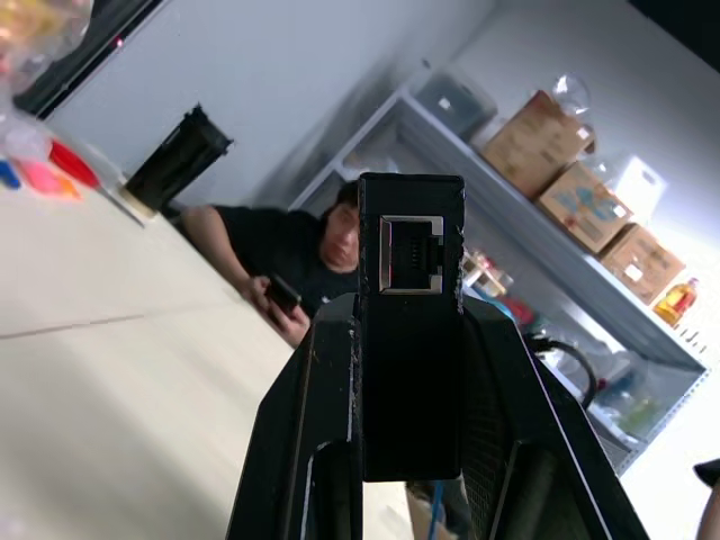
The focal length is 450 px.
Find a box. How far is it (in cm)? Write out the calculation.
Pixel: (412, 371)
Edges: (406, 480), (411, 175)
Apparent size = sqrt((411 - 406)**2 + (480 - 175)**2) = 305 px
Real size ~ 5.9 cm
Distance from the camera = focal length * real size / apparent size = 450 * 5.9 / 305 = 8.7 cm
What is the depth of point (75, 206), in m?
0.527
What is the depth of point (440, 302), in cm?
8.5
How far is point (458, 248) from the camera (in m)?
0.086
